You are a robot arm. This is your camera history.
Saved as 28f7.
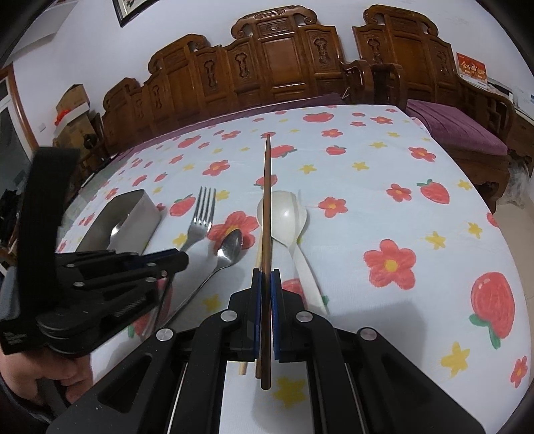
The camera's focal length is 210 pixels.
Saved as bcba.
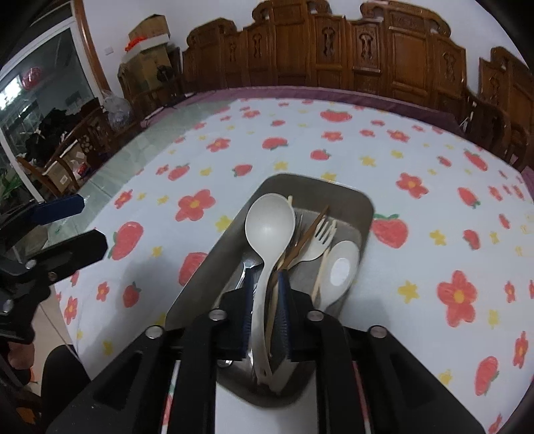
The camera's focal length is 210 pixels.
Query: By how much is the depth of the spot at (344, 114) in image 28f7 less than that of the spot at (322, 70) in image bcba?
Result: 0.467 metres
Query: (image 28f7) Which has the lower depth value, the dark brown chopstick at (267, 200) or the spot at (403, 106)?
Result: the dark brown chopstick at (267, 200)
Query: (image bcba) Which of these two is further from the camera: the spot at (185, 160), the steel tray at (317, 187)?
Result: the spot at (185, 160)
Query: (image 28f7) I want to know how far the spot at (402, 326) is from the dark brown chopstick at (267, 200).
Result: 0.151 metres
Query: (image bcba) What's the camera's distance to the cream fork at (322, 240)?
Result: 0.215 metres
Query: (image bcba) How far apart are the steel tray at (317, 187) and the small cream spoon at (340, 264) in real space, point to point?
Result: 0.086 metres
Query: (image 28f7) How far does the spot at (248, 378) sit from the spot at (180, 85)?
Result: 1.577 metres
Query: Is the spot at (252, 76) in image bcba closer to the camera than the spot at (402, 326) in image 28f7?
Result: no
